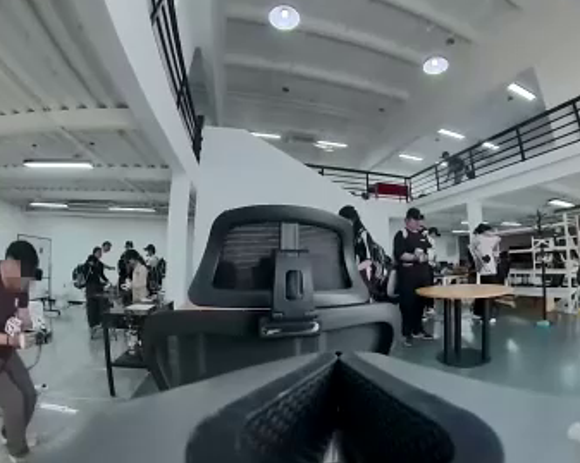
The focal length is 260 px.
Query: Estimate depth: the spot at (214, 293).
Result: 0.44 m
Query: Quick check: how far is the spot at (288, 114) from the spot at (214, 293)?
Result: 7.93 m
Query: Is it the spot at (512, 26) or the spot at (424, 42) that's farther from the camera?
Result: The spot at (424, 42)
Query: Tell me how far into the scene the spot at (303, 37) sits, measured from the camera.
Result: 4.74 m
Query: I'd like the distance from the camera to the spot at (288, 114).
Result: 7.48 m
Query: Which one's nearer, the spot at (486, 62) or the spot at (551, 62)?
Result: The spot at (551, 62)
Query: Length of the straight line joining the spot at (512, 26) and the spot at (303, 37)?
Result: 4.29 m
